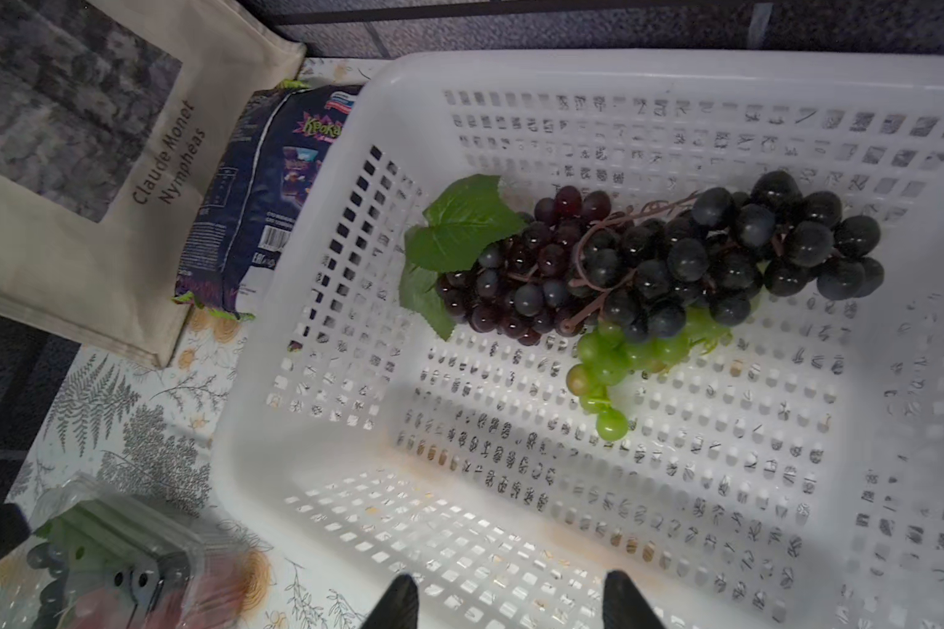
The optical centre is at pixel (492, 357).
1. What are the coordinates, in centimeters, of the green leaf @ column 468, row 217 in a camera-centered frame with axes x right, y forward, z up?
(-2.2, 26.1, 8.4)
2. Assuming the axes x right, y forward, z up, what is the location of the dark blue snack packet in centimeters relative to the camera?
(-17.7, 34.6, 18.6)
